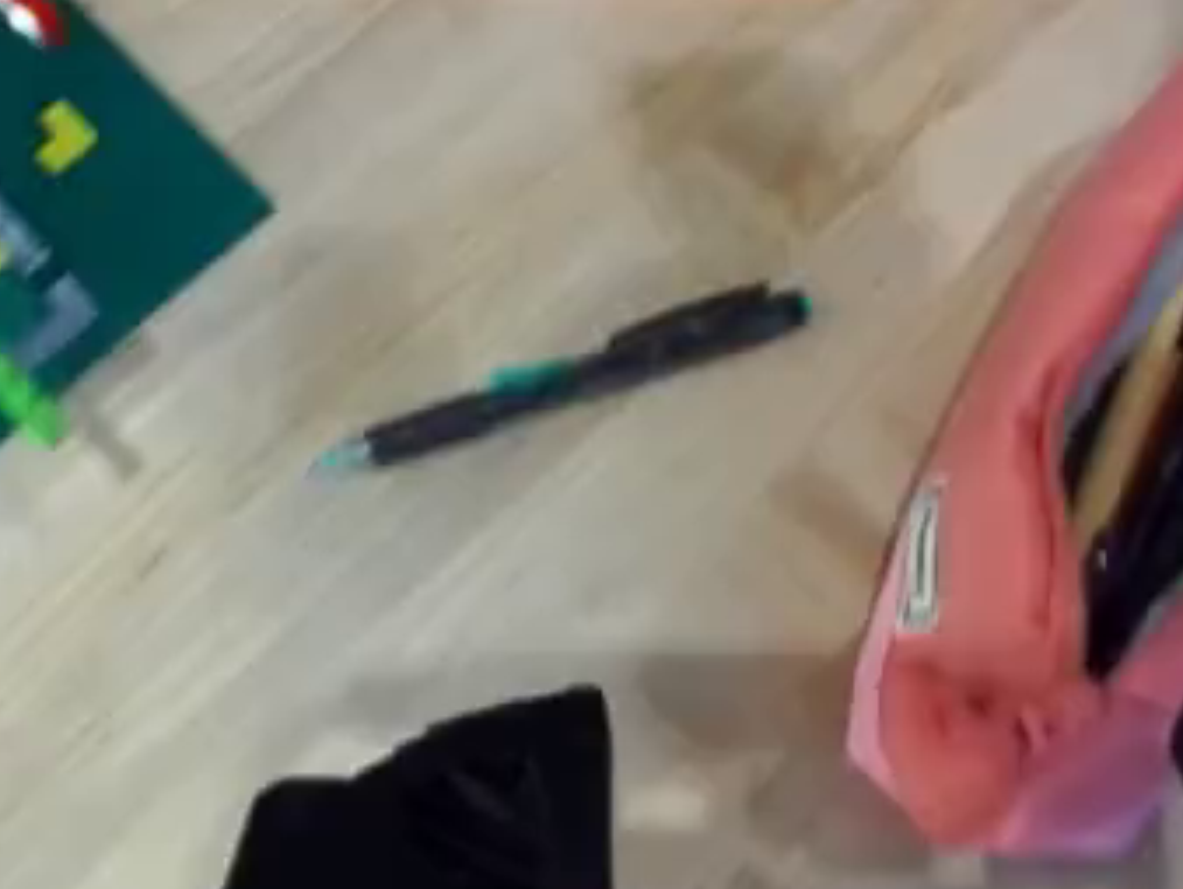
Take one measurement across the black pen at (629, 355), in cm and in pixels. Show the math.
Actual size: about 14.0 cm
Edges: (328, 454), (806, 297)
Size in the image = sqrt((806 - 328)^2 + (454 - 297)^2) = 503 px
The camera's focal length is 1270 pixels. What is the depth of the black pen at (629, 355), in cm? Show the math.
Distance = focal length * actual size / size in the image = 1270 * 14.0 / 503 = 35.3 cm
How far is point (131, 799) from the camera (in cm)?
34.4
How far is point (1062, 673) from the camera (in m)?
0.25
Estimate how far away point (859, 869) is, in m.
0.34
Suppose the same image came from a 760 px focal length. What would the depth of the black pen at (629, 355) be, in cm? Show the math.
Distance = focal length * actual size / size in the image = 760 * 14.0 / 503 = 21.2 cm
